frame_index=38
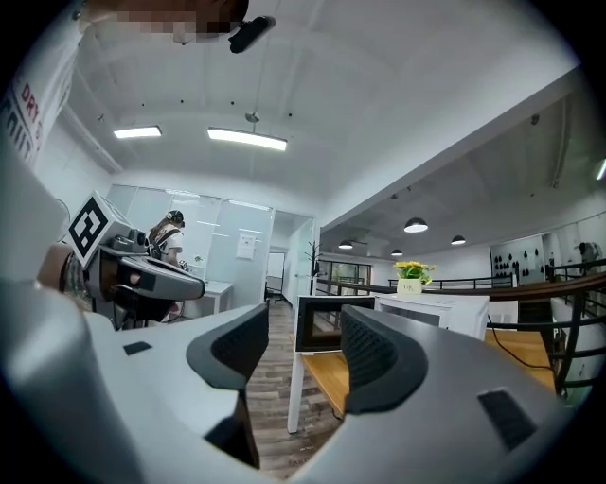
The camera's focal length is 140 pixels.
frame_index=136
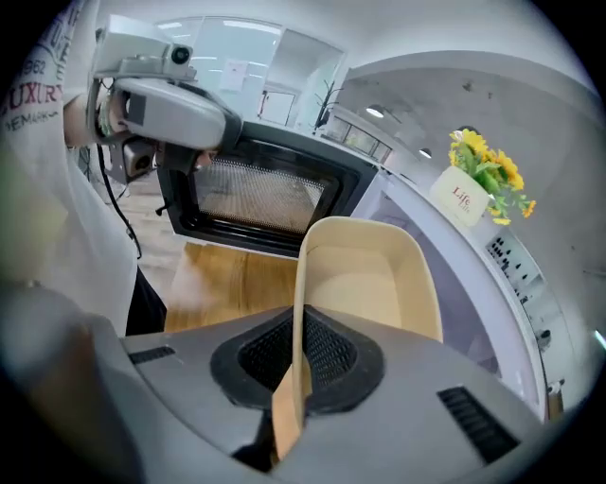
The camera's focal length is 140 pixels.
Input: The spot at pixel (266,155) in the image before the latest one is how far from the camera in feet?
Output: approx. 8.8 feet
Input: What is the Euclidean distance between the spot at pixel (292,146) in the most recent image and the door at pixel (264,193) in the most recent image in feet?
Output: approx. 0.3 feet
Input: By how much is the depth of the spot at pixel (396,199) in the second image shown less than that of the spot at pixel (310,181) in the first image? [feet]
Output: 10.0 feet
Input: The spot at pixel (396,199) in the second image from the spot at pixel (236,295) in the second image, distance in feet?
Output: approx. 1.0 feet
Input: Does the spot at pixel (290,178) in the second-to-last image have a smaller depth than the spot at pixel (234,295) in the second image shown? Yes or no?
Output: no
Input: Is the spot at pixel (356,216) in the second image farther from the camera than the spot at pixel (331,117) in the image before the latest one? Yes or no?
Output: no
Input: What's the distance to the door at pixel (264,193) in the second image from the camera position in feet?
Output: approx. 0.7 feet
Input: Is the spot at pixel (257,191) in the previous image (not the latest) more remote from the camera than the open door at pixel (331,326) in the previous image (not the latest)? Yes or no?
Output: yes
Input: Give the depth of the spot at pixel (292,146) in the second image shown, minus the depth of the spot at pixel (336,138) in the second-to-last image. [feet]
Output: -7.4 feet
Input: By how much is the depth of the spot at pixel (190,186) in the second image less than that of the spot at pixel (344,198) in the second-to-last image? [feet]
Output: 7.1 feet
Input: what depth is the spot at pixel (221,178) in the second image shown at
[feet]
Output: approx. 0.6 feet
